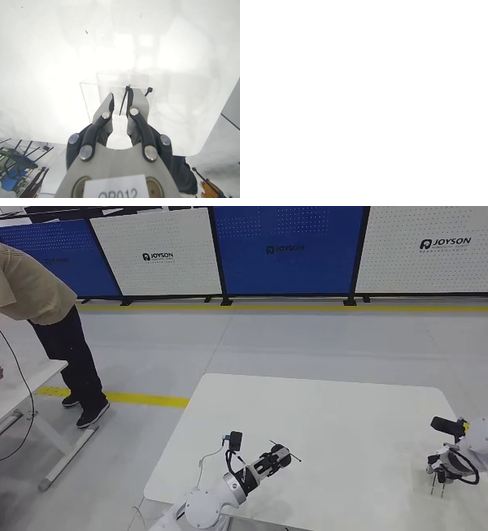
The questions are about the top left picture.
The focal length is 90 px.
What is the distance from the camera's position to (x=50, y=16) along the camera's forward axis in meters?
0.108

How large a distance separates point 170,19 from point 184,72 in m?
0.066

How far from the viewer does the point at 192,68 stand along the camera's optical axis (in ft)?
0.367

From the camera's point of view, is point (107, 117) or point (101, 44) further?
point (101, 44)

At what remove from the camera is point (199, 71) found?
11.3 cm

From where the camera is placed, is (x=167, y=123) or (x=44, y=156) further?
(x=44, y=156)

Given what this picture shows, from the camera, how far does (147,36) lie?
0.336 ft

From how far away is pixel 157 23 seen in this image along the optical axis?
3.72 inches

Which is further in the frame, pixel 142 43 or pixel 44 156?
pixel 44 156

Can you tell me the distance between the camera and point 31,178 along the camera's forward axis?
3437 millimetres

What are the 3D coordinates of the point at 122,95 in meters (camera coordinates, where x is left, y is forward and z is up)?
(-0.003, 0.153, -0.001)

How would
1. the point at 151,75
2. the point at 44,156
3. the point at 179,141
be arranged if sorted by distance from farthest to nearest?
the point at 44,156, the point at 179,141, the point at 151,75

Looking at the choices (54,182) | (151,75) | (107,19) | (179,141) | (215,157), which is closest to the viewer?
(107,19)

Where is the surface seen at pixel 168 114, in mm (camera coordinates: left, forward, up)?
(-87, 157, -36)

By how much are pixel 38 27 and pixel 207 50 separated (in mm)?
224

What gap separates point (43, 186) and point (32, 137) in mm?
278

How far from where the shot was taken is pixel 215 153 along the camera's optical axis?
4.618 feet

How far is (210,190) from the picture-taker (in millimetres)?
1600

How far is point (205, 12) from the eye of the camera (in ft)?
0.274

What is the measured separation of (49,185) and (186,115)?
24.82 inches

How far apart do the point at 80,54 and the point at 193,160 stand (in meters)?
2.506

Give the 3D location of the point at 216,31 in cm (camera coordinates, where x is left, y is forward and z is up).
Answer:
(-10.1, 8.9, 6.7)

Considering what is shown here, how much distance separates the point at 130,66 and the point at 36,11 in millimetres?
144
